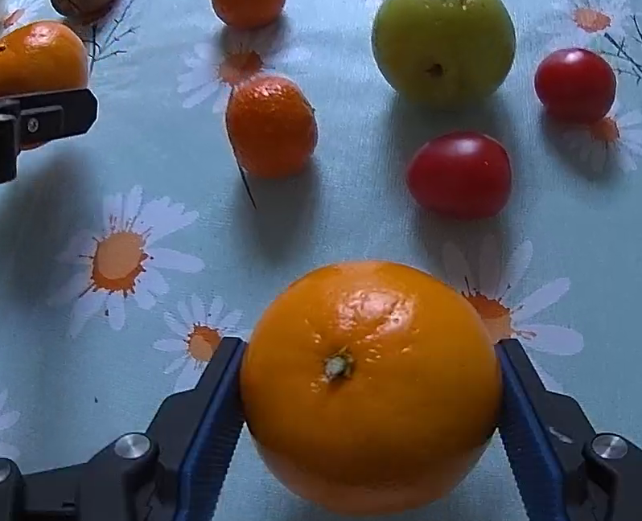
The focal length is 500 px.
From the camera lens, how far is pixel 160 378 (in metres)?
0.159

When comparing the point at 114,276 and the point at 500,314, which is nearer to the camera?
the point at 500,314

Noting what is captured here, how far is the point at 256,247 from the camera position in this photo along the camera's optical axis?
0.174 meters

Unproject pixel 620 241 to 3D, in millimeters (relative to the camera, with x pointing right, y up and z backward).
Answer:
(105, 5, -151)

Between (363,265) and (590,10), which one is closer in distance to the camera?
(363,265)

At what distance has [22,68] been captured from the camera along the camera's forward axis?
0.154 m

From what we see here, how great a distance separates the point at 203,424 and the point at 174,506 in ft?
0.063

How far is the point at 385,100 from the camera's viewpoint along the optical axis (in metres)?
0.192

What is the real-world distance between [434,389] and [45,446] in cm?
14.7

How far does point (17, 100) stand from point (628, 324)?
21.6cm

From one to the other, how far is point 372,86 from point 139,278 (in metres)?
0.121

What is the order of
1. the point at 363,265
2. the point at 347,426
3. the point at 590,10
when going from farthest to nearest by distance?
the point at 590,10
the point at 363,265
the point at 347,426

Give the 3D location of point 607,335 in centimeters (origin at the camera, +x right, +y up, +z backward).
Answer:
(9.2, -2.6, -13.9)

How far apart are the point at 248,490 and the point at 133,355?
0.062 meters

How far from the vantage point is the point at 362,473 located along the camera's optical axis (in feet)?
0.283

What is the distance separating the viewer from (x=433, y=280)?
0.105 meters

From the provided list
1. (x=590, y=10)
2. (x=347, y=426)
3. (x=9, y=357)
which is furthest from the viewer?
(x=590, y=10)

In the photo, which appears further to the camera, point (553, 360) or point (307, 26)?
point (307, 26)

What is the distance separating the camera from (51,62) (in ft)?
0.528

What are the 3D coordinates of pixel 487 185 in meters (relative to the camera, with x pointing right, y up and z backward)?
(0.052, 0.023, -0.146)

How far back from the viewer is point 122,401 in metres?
0.157

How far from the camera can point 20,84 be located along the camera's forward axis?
0.155 m

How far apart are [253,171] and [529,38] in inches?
5.53
